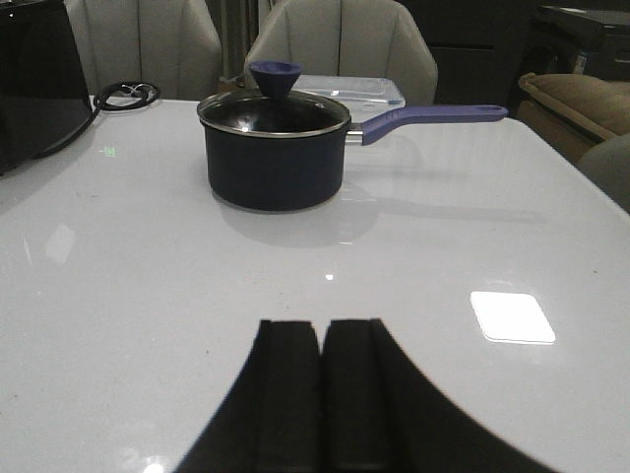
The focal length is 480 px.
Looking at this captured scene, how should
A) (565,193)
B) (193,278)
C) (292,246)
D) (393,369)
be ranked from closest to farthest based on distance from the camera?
(393,369) < (193,278) < (292,246) < (565,193)

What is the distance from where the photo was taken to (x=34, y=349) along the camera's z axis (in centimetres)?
33.8

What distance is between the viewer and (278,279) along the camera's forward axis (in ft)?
1.38

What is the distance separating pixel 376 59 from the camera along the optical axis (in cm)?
125.9

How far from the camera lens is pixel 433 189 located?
0.60 m

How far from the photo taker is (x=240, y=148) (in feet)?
1.60

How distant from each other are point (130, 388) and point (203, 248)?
167 millimetres

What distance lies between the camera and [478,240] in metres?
0.50

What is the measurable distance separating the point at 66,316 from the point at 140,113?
0.50 m

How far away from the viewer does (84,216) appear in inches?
19.75

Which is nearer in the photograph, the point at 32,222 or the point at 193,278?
the point at 193,278

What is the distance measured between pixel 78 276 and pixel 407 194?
36.5 cm

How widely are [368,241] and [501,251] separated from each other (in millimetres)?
131

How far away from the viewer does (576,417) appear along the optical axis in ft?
1.02

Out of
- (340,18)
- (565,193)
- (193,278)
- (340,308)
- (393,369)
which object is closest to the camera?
(393,369)

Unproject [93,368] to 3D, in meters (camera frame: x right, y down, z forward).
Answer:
(-0.146, 0.095, 0.326)

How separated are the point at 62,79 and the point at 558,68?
1673 mm

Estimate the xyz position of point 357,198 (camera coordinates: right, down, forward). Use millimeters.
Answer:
(54, -31, 568)

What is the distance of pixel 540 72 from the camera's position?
6.110ft

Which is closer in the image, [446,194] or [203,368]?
[203,368]

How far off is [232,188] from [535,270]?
0.31 m

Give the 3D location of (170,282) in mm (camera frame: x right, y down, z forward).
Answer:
(-119, 48, 411)

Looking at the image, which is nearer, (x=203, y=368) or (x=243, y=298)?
(x=203, y=368)
